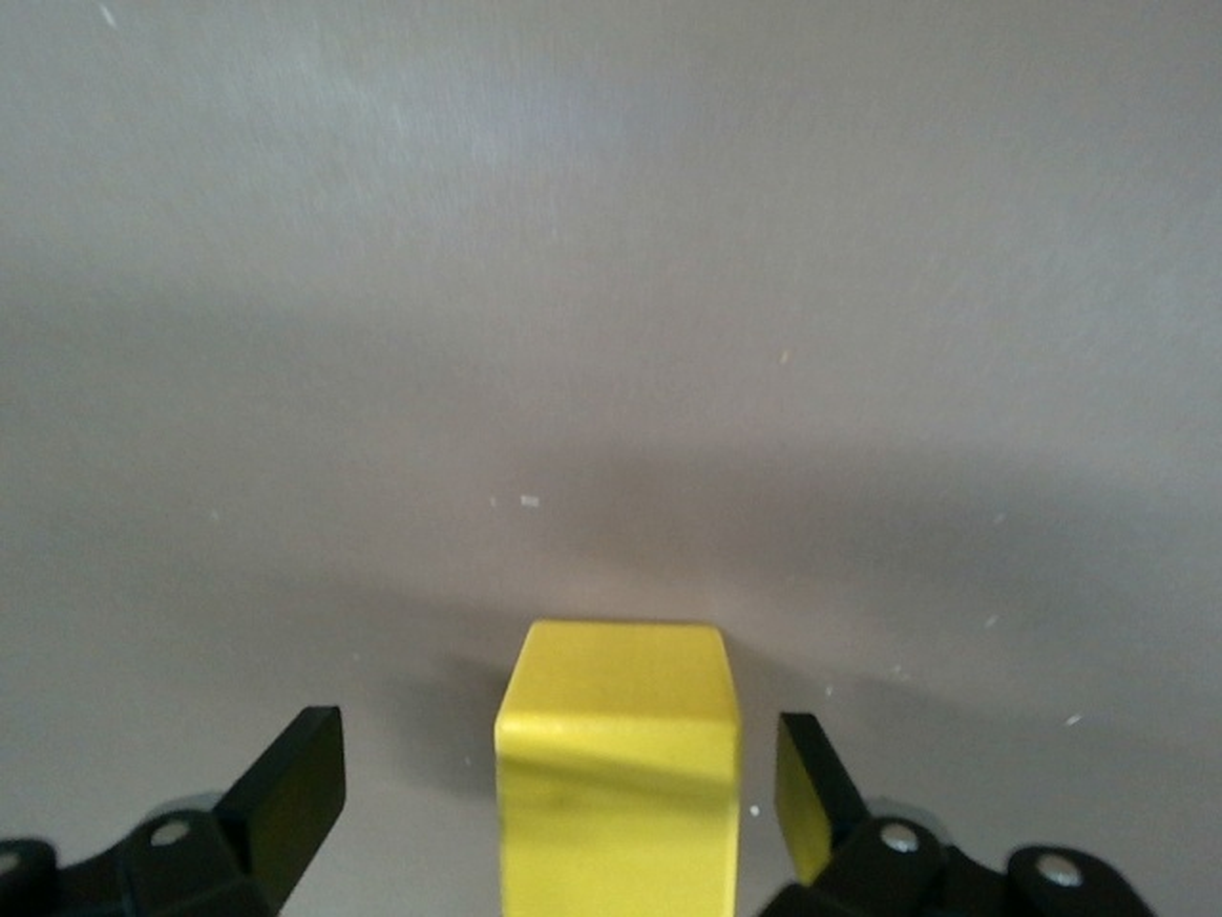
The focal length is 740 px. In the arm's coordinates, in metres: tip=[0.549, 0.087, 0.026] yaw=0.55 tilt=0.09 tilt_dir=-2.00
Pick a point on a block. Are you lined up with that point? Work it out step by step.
Block: pixel (617, 721)
Where the gripper would land: (567, 730)
Gap right in the picture ≈ 0.013 m
Gap up in the picture ≈ 0.011 m
Picture right, in the arm's axes = (cos(yaw), sin(yaw)) = (cos(0.55), sin(0.55)) = (0.853, 0.523)
Picture up, in the arm's axes = (-sin(yaw), cos(yaw)) = (-0.523, 0.853)
Move = gap right · picture right + gap up · picture up = 0.013 · (0.853, 0.523) + 0.011 · (-0.523, 0.853) = (0.005, 0.016) m
New position = tip + move = (0.549, 0.087) + (0.005, 0.016) = (0.554, 0.103) m
Distance to move = √(0.005² + 0.016²) = 0.017 m
Lined up (within 0.02 m)? 0.017 < 0.02, so yes
